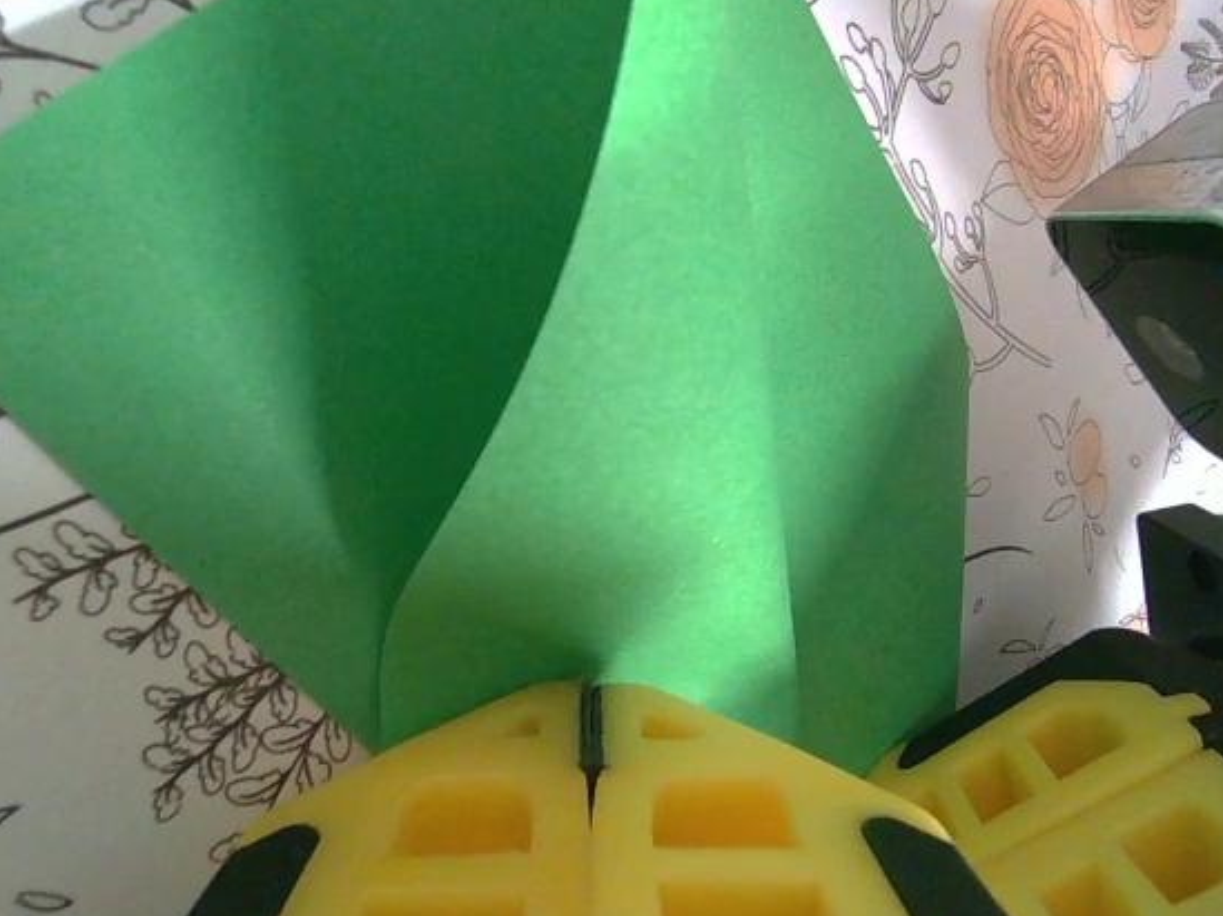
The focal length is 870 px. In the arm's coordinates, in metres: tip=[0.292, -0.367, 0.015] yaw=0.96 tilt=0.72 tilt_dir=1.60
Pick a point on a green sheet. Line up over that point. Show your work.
Green sheet: pixel (477, 295)
Going straight down, the gripper lands at: (574, 719)
Gap right in the image ≈ -0.016 m
Gap up in the image ≈ 0.046 m
Image right, in the arm's axes = (cos(yaw), sin(yaw)) = (cos(0.96), sin(0.96)) = (0.574, 0.819)
Image up, in the arm's axes = (-sin(yaw), cos(yaw)) = (-0.819, 0.574)
Move = gap right × image right + gap up × image up = -0.016 × (0.574, 0.819) + 0.046 × (-0.819, 0.574) = (-0.047, 0.013) m
Target = tip + move = (0.292, -0.367) + (-0.047, 0.013) = (0.245, -0.354) m
Length of the move = √((-0.047)² + 0.013²) = 0.049 m
Lined up before the move (within 0.02 m)? 0.049 ≥ 0.02, so no
